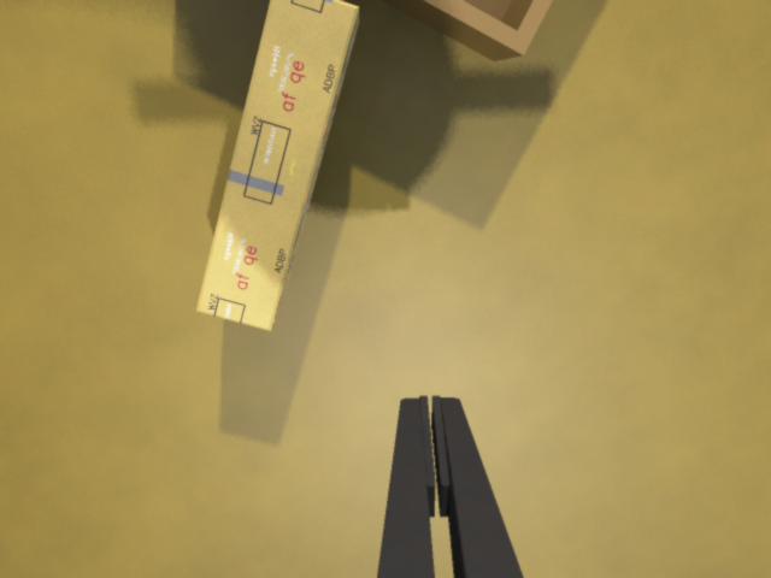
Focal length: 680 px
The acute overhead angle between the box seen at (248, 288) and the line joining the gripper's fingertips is 72 degrees.
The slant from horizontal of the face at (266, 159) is 0 degrees.
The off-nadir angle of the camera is 17 degrees.
